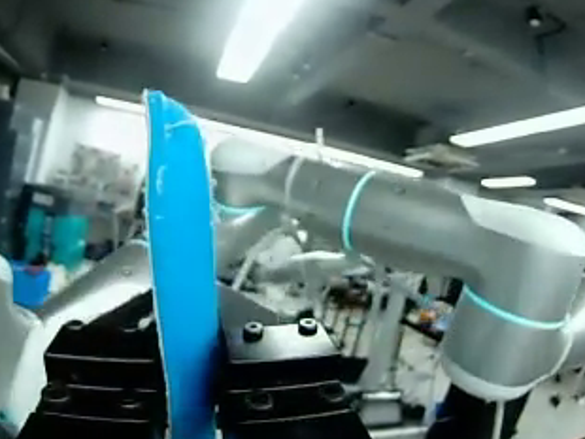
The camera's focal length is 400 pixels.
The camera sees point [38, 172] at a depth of 3.75 meters.
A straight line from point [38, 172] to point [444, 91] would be 4.31 meters long.
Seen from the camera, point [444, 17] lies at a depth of 2.35 meters.
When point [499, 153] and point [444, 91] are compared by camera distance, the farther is point [499, 153].
